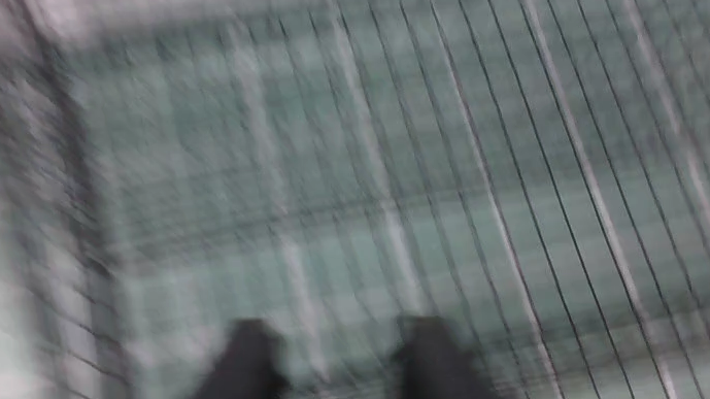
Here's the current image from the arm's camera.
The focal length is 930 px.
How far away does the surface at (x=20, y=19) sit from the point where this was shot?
0.346 m
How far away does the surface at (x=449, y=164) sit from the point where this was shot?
0.417 m
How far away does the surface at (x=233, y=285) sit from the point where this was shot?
0.392 m
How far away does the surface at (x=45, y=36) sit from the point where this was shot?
0.380 m
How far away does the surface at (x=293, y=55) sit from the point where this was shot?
0.426 m
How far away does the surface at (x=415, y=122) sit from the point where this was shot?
0.422 m
